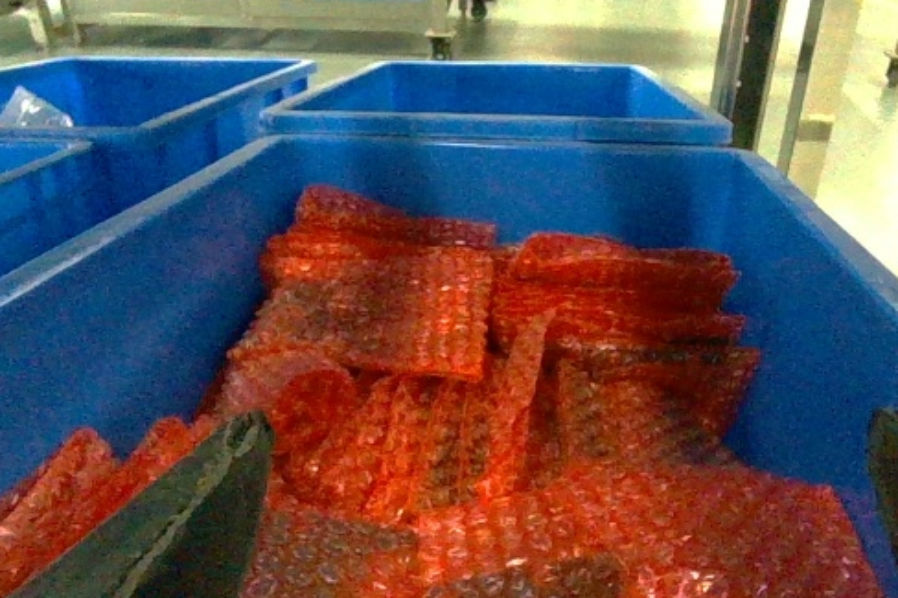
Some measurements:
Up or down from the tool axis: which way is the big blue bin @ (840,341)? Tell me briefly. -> Move the gripper down.
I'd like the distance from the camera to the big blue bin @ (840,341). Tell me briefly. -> 31.0 cm from the camera.
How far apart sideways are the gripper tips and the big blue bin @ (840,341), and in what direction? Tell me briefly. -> I'd say 13.2 cm to the right.
